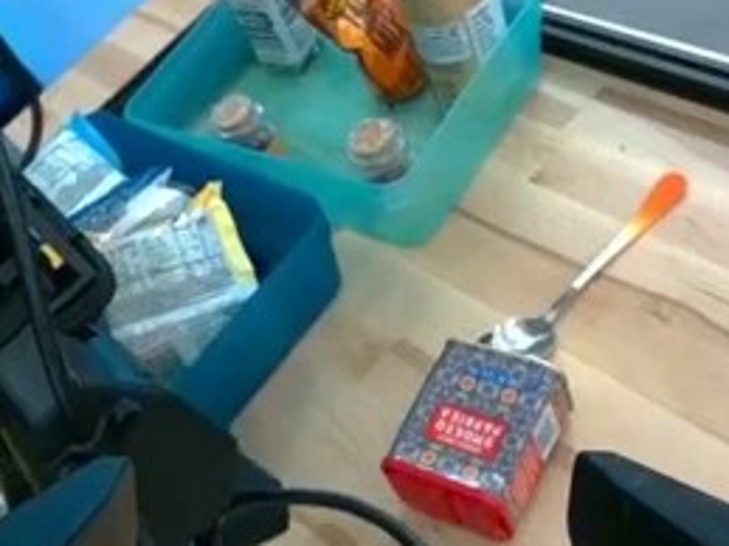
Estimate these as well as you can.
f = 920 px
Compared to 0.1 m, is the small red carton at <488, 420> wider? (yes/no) No.
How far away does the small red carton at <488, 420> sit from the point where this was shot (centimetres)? 44.5 cm.
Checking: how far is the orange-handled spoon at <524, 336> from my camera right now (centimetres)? 50.2 cm.
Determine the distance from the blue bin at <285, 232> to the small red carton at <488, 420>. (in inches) 7.7 in.
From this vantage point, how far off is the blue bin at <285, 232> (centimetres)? 57.7 cm.
